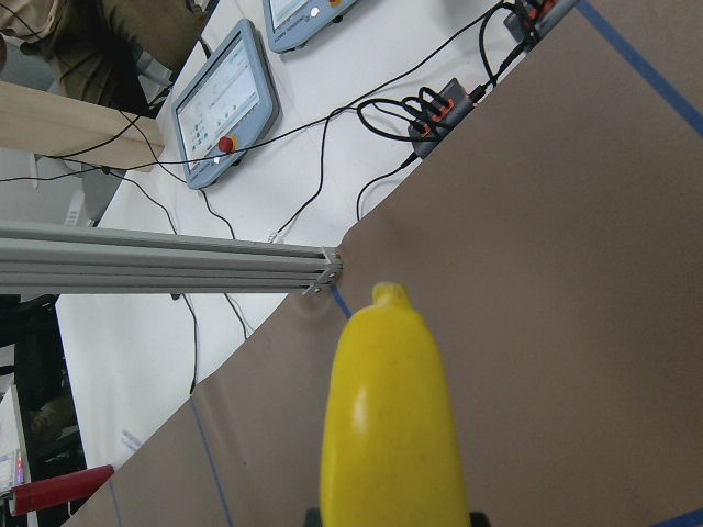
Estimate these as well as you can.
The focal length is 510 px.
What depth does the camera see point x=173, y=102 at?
116.8 cm
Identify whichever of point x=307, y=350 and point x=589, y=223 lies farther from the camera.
point x=307, y=350
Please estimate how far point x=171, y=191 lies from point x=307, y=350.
65.9 cm
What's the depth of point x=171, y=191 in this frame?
116.1 cm
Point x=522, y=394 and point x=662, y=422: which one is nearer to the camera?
point x=662, y=422
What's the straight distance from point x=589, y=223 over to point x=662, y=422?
17.1 cm
